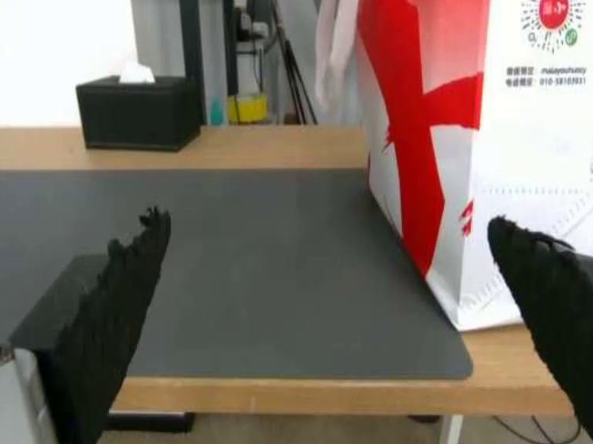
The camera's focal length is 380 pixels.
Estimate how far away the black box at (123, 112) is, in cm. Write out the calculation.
Actual size ≈ 23.3 cm
Opposite edges: (80, 112), (200, 113)
Size in pixels = √((200 − 80)² + (113 − 112)²) = 120 px
Depth = focal length × actual size ÷ size in pixels = 380 × 23.3 ÷ 120 = 73.8 cm
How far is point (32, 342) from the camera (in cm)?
7.1
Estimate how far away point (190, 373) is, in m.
0.303
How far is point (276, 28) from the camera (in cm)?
258.3
